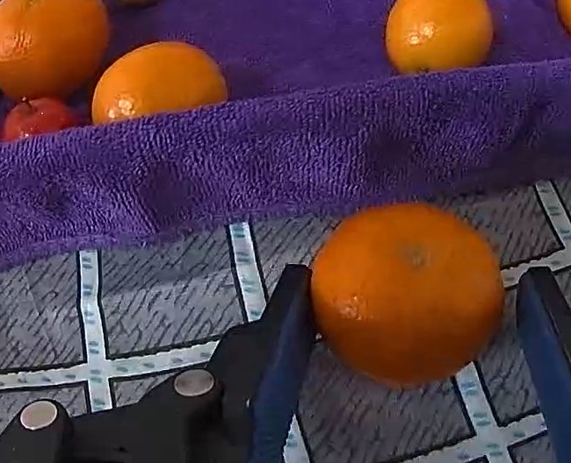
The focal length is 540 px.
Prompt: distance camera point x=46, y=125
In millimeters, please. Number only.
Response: 127

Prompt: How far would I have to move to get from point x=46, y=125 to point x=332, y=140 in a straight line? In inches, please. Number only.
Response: 2.9

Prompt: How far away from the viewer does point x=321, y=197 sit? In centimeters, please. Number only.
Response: 12.9

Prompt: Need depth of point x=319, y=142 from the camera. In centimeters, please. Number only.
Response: 11.6

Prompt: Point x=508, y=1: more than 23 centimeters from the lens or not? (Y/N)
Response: N.

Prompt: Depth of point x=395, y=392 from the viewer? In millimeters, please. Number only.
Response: 116

